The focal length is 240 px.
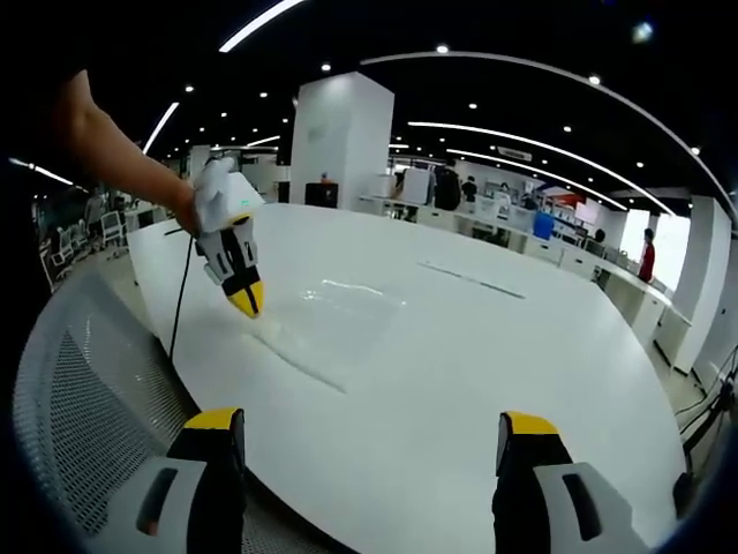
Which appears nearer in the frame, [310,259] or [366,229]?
[310,259]

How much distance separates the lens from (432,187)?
243.7cm

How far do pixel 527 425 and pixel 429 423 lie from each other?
151 millimetres

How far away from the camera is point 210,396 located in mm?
201

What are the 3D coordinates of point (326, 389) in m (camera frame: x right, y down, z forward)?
(-0.045, 0.098, 0.241)

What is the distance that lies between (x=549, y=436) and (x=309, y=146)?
343.2 cm

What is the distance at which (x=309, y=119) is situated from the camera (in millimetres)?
2539

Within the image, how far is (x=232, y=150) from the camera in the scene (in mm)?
4737

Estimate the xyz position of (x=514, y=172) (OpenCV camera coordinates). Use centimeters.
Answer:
(361.4, -309.3, 472.0)

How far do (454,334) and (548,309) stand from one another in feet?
1.043

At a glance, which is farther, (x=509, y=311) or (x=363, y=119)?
(x=363, y=119)

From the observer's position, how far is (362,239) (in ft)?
2.663

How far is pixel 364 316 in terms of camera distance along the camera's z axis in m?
0.380

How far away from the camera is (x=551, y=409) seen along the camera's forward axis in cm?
21.7

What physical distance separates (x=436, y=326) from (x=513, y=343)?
136 millimetres

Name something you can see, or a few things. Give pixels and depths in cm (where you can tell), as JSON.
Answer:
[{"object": "cable", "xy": [179, 300]}, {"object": "bag", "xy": [334, 317], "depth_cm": 36.9}]

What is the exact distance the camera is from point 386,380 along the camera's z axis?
0.263 meters

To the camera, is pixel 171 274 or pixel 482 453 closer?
pixel 482 453
